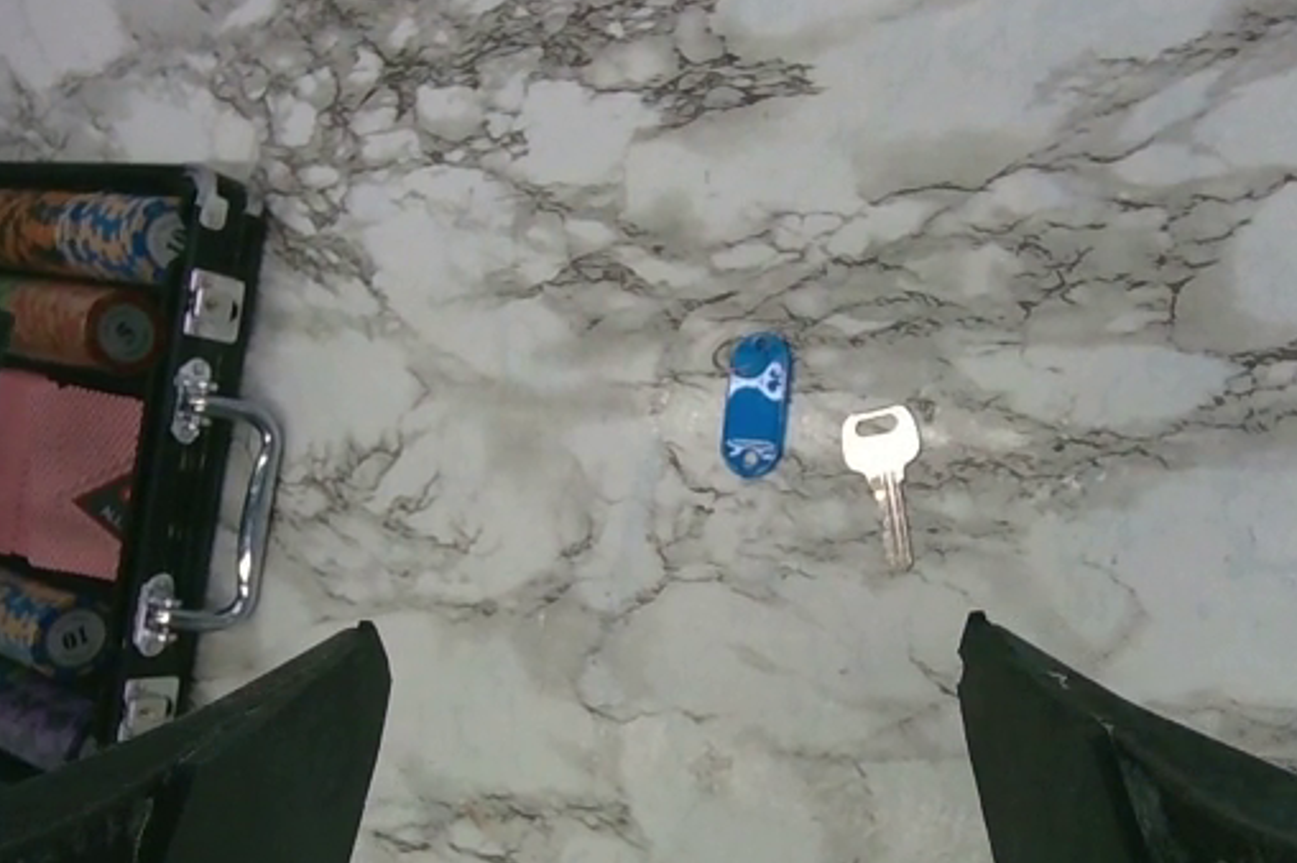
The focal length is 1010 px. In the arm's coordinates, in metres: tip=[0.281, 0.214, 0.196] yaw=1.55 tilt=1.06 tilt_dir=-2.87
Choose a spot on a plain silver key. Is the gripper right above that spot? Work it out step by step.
Plain silver key: pixel (882, 478)
Where the gripper would land: (962, 644)
Gap right in the image ~ -0.023 m
Gap up in the image ~ 0.053 m
Image right, in the arm's axes = (cos(yaw), sin(yaw)) = (cos(1.55), sin(1.55)) = (0.021, 1.000)
Image up, in the arm's axes = (-sin(yaw), cos(yaw)) = (-1.000, 0.021)
Move = gap right * image right + gap up * image up = -0.023 * (0.021, 1.000) + 0.053 * (-1.000, 0.021) = (-0.053, -0.022) m
Goal = tip + move = (0.281, 0.214) + (-0.053, -0.022) = (0.228, 0.192) m
Length of the move = sqrt((-0.053)**2 + (-0.022)**2) = 0.057 m
Lined up (within 0.02 m)? 0.057 >= 0.02, so no
